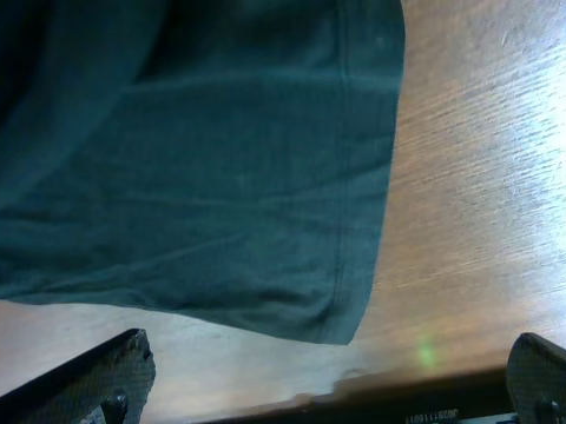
The dark cloth at x=175, y=186 lies to the gripper's left.
The along-axis distance from the fingertips to the dark cloth at x=175, y=186 works out to 124mm.
